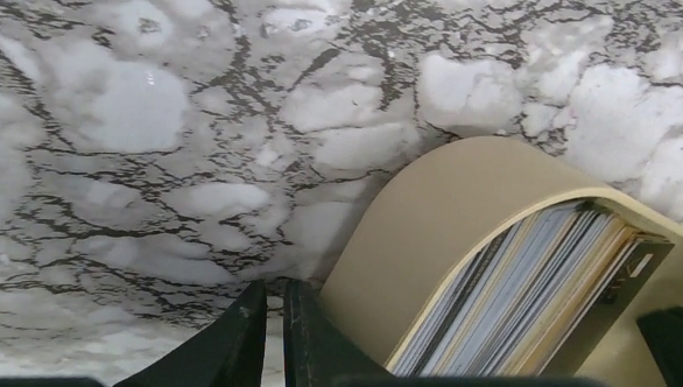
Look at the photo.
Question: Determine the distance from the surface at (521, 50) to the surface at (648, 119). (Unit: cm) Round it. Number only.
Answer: 7

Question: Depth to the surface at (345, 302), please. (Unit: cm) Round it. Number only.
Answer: 14

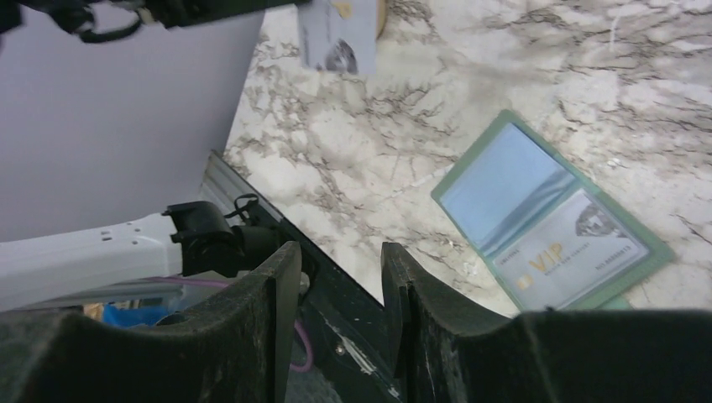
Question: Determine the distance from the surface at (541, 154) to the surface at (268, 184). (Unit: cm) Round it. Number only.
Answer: 40

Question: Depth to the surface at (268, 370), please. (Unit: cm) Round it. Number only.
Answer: 9

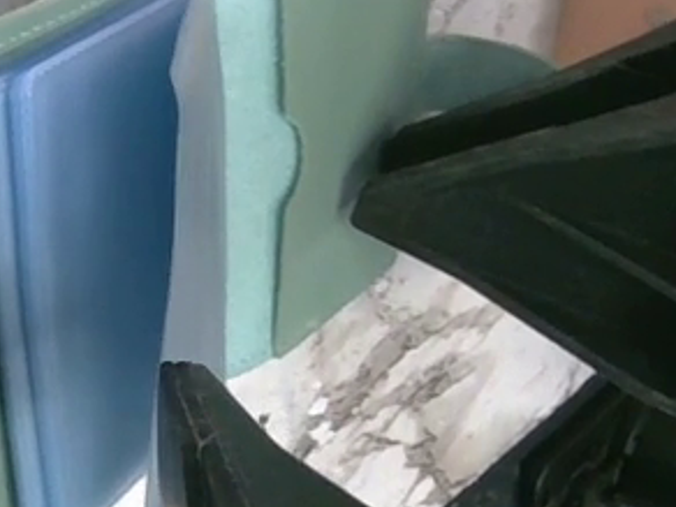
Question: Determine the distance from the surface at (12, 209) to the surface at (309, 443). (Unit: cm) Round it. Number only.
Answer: 16

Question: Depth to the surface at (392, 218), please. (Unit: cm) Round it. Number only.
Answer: 24

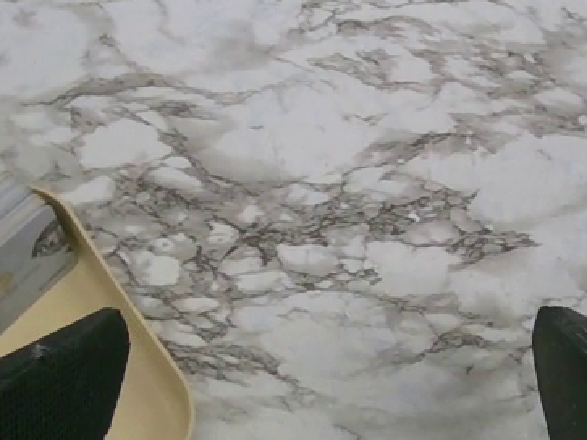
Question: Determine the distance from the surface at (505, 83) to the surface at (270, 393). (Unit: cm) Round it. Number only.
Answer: 32

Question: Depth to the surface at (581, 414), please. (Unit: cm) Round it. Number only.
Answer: 11

